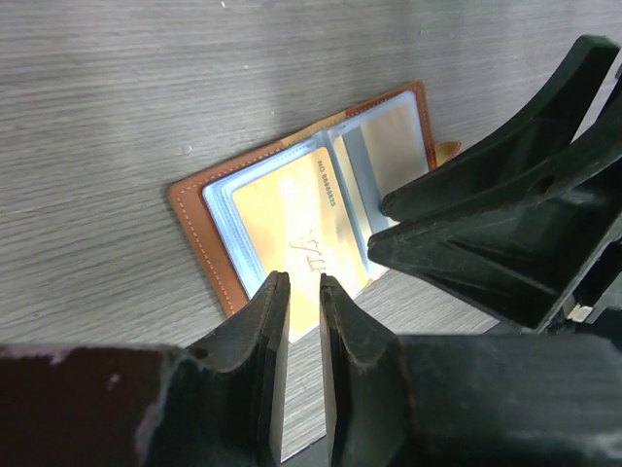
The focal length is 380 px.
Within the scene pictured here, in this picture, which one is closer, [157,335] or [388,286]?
[157,335]

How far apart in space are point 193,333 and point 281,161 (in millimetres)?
93

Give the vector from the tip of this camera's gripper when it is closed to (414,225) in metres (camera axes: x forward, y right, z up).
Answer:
(0.021, 0.049, 0.023)

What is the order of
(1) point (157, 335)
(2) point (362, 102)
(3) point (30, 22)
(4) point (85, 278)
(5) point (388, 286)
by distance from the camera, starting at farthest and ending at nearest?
(5) point (388, 286) → (2) point (362, 102) → (1) point (157, 335) → (4) point (85, 278) → (3) point (30, 22)

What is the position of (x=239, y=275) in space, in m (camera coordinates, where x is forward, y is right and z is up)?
(0.183, -0.035, -0.019)

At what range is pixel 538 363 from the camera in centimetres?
3.3

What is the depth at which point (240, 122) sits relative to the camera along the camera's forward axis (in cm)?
17.5

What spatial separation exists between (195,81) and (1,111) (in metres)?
0.069

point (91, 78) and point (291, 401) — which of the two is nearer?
point (91, 78)

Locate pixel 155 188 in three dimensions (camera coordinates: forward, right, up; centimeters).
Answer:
(16.2, -6.7, 2.0)

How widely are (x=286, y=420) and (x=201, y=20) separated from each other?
21.5cm

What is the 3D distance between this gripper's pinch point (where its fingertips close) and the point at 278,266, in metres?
0.045

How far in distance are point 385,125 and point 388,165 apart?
2.2 cm

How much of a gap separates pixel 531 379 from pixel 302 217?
164 mm

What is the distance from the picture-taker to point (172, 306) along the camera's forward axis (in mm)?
177

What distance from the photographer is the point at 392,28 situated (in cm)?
20.8

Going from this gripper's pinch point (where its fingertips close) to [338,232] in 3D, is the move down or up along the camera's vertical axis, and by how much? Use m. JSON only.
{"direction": "up", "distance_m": 0.020}

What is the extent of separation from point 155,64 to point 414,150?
0.480ft

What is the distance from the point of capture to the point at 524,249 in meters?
0.155

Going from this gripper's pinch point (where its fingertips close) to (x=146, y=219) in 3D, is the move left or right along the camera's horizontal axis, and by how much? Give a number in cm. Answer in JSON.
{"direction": "left", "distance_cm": 6.8}

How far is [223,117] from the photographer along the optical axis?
0.170 metres

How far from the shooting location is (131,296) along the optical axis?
166mm

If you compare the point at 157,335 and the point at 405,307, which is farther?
the point at 405,307

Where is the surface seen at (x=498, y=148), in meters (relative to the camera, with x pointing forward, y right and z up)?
(0.175, 0.086, 0.040)

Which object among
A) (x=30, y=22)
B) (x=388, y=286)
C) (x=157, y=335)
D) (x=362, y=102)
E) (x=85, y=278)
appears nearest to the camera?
(x=30, y=22)

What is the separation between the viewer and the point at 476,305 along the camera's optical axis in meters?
0.168

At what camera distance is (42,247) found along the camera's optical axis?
145 mm
